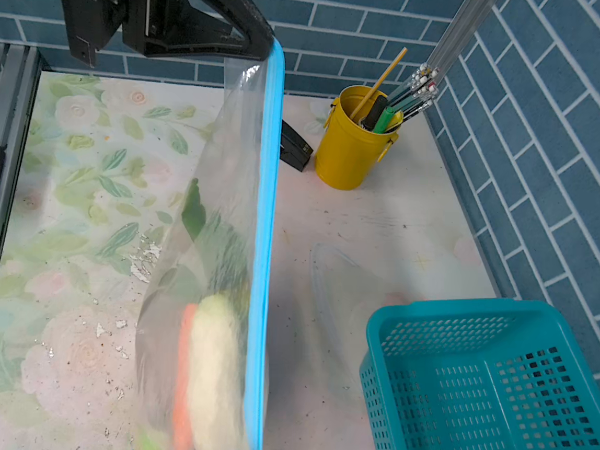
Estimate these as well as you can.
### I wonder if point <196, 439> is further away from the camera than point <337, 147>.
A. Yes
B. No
B

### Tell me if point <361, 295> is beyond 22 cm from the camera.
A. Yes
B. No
A

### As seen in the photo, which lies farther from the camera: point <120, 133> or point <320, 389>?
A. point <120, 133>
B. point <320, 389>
A

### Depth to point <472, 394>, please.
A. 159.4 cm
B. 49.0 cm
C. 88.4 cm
B

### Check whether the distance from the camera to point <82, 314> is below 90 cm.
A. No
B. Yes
B

